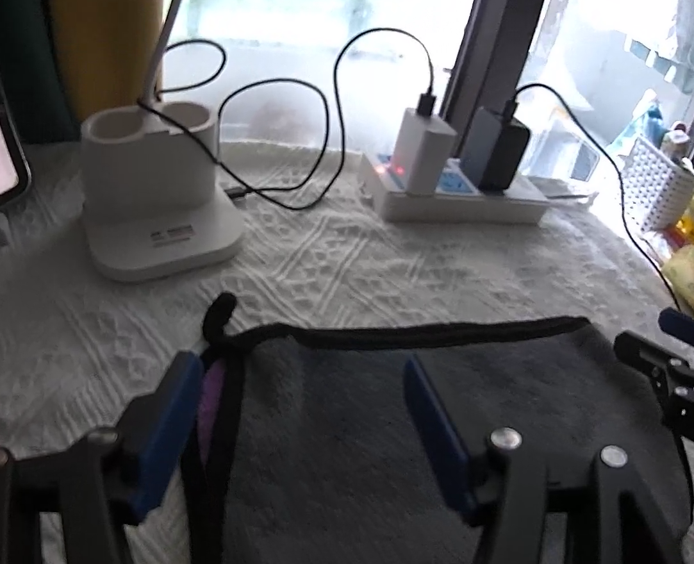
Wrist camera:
Compute the depth of the spot at pixel (x=607, y=323) in camera coordinates. Answer: 28.2 cm
Please verify whether the lens is less than 20 cm from the dark grey towel at (x=335, y=464). Answer: Yes
Is the spot at pixel (x=402, y=481) farther from the camera than the spot at pixel (x=407, y=228), or is it the other way around? Answer: The spot at pixel (x=407, y=228)
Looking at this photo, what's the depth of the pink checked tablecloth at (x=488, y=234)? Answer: Can't see any pink checked tablecloth
Find the depth of the white textured tablecloth at (x=15, y=361). Answer: 14.4 cm
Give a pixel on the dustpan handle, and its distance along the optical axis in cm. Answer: No dustpan handle in view
